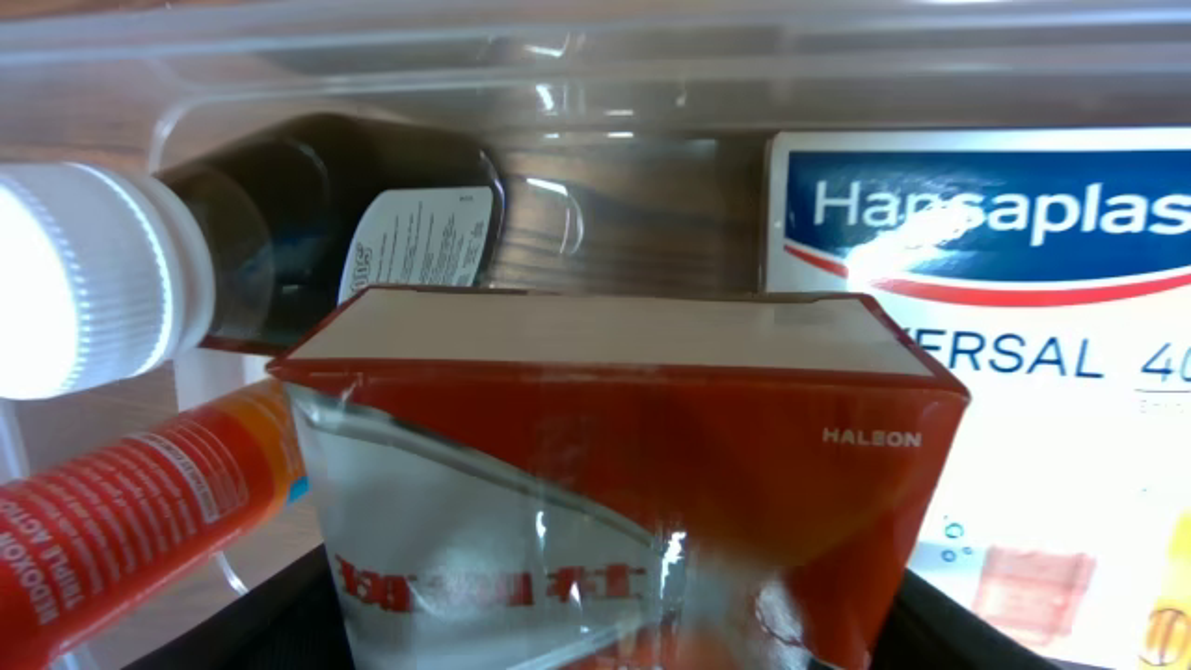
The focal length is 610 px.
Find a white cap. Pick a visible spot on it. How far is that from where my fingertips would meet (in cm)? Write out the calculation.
Where the fingertips would meet: at (588, 554), depth ≈ 9.5 cm
White cap: at (105, 257), depth ≈ 7.5 cm
Forward = object depth - fingertip depth = 7.5 - 9.5 = -2.0 cm
Right of the fingertips ≈ -6.0 cm
Down from the fingertips ≈ -4.4 cm
Total distance = sqrt(forward^2 + right^2 + down^2) = sqrt((-2.0)^2 + (-6.0)^2 + (-4.4)^2) = 7.7 cm
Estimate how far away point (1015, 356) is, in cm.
11.0
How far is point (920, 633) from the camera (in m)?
0.063
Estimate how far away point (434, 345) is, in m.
0.061
